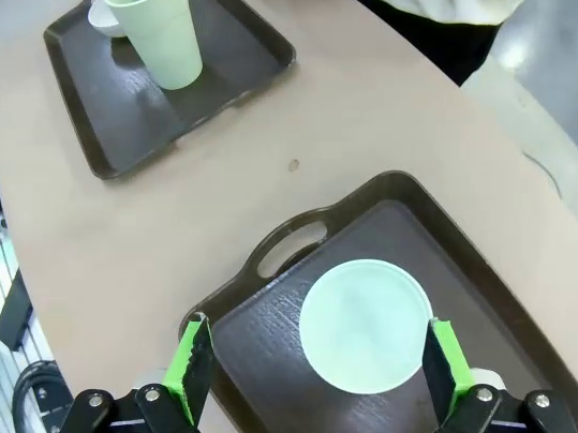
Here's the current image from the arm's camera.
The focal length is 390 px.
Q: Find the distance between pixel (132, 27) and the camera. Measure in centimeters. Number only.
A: 34
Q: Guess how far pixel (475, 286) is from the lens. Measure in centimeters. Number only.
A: 36
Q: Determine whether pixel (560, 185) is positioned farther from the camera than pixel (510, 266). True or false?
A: True
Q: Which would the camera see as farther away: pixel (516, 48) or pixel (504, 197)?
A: pixel (516, 48)
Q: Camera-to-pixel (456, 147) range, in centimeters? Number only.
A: 41
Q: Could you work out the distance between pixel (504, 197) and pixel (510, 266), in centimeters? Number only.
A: 8
